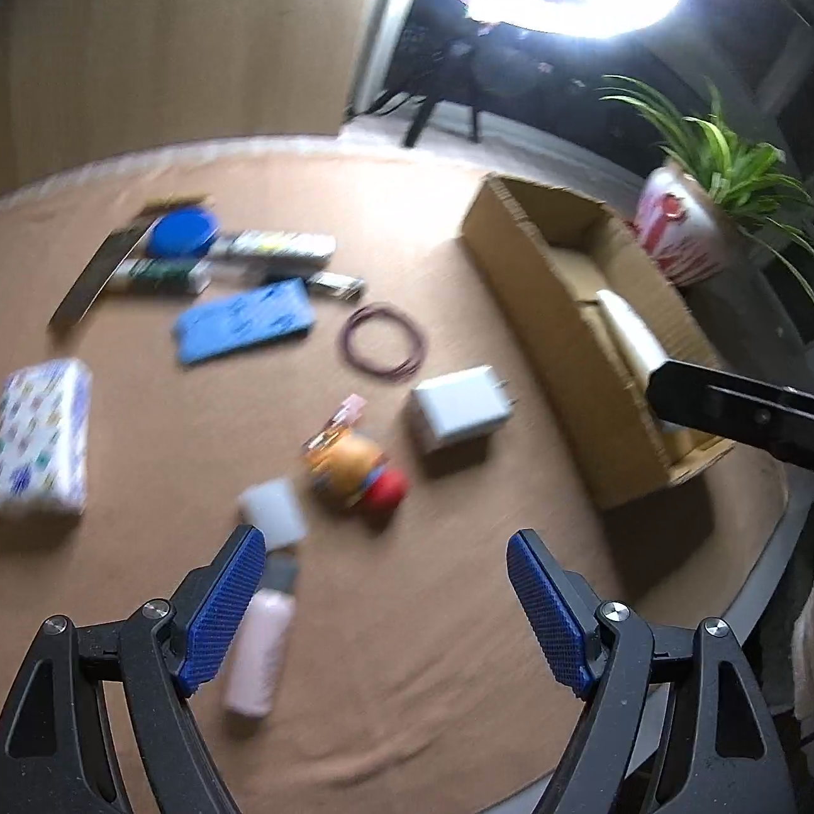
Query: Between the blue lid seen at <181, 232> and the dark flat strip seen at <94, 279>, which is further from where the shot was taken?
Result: blue lid
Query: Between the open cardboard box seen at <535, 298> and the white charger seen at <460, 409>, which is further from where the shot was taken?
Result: open cardboard box
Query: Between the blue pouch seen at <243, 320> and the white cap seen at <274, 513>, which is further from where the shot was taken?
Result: blue pouch
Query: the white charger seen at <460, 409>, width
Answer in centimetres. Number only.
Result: 3.7
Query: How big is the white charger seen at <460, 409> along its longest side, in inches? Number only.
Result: 2.3
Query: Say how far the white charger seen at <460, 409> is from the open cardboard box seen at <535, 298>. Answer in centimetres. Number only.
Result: 10.6
